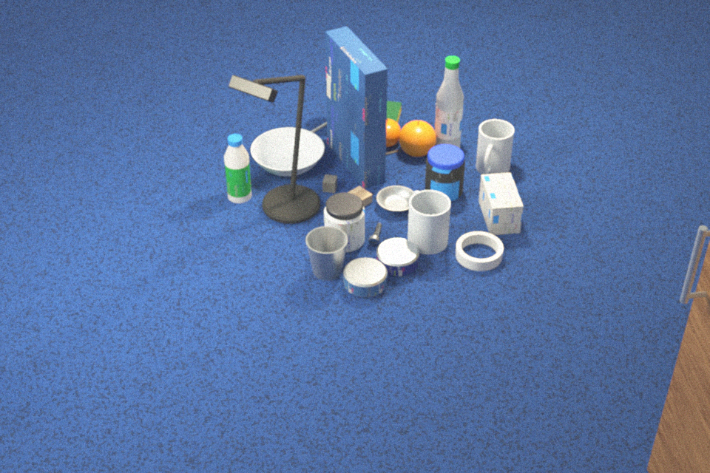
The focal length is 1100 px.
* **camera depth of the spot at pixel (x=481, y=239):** 7.4 ft
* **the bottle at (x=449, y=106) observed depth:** 7.9 ft
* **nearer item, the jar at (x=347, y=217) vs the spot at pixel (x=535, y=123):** the jar at (x=347, y=217)
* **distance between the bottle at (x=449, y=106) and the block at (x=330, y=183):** 1.0 ft
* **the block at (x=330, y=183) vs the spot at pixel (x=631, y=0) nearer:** the block at (x=330, y=183)
